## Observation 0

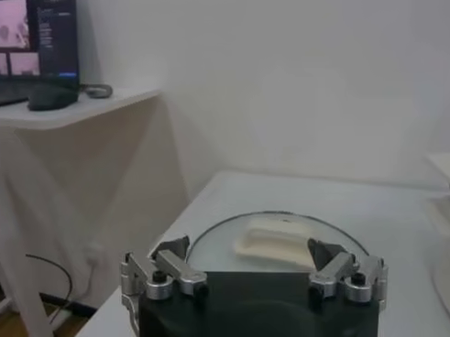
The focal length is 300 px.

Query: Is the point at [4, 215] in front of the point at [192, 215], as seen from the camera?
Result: No
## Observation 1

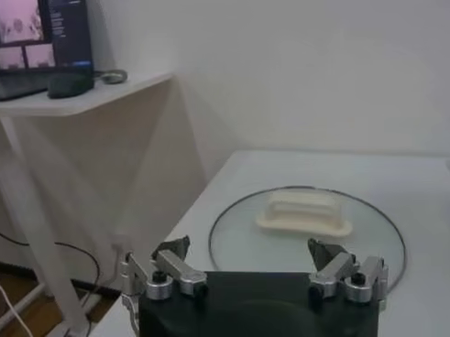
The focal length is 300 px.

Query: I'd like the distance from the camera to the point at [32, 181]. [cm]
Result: 115.3 centimetres
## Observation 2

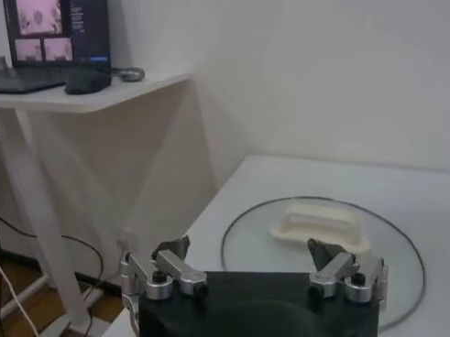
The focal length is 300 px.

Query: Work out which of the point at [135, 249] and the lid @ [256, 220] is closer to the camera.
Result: The lid @ [256, 220]
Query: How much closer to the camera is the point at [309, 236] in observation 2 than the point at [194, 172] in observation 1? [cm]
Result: 45.5 centimetres
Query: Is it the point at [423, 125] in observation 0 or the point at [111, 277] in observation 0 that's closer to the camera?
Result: The point at [423, 125] in observation 0
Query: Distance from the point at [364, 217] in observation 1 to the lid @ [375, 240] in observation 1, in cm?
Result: 5.6 centimetres
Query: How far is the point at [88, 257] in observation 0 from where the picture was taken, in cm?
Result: 110.4 centimetres
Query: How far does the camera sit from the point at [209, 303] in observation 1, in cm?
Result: 14.3 centimetres
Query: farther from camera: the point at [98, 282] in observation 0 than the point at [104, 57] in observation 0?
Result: Yes
